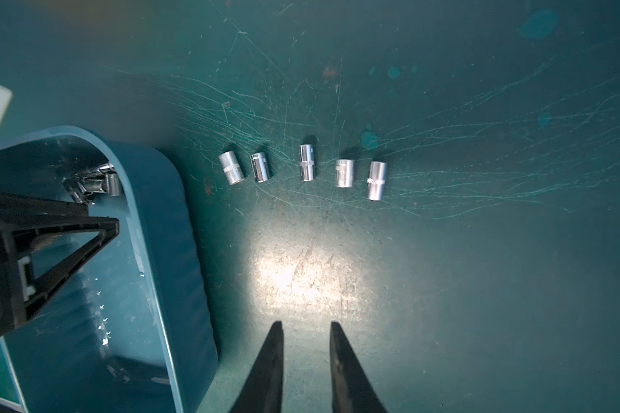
Do you know how far the fingertips are from the shiny socket near x=227, y=158?
a: 142 mm b: 260 mm c: 476 mm
a
